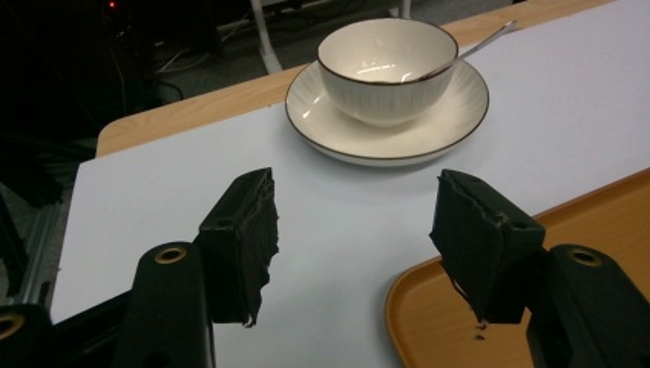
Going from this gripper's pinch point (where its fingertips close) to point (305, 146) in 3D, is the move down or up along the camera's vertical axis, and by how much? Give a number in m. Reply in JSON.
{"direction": "up", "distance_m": 0.043}

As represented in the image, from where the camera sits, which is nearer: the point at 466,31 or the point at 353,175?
the point at 353,175

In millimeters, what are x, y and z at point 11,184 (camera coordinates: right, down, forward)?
(-1047, 1, 1103)

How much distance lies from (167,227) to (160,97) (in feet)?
4.905

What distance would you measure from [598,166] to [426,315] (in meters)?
0.192

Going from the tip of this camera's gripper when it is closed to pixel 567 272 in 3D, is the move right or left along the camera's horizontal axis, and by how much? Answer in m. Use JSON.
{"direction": "right", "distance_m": 0.037}

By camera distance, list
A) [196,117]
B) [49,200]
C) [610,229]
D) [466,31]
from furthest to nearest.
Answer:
1. [49,200]
2. [466,31]
3. [196,117]
4. [610,229]

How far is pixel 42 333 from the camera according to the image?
5.4cm

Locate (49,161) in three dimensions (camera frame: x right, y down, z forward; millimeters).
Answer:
(-988, -81, 1184)

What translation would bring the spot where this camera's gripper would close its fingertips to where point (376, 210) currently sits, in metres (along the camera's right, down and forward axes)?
(0.030, 0.013, 0.145)

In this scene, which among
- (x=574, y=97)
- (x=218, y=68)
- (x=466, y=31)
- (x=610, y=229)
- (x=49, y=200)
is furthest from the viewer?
(x=218, y=68)

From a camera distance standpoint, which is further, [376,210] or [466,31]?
[466,31]

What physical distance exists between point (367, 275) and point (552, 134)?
212 millimetres

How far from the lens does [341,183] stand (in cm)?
28.0

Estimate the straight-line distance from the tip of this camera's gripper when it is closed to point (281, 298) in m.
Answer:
0.133

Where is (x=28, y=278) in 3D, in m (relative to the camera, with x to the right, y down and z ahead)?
(-0.902, 0.286, 1.004)

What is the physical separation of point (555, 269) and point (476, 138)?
0.834 ft

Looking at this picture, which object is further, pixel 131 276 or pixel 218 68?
pixel 218 68

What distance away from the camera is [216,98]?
0.419 m

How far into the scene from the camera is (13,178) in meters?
1.090

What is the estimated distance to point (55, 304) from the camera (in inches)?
9.31

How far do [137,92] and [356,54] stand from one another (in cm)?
129.7

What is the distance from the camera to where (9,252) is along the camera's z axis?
3.286ft

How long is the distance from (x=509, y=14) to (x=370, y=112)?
36.5cm

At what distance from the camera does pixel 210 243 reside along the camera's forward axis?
7.3cm

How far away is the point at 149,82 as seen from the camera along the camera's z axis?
1.485 meters

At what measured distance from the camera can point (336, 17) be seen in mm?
1918
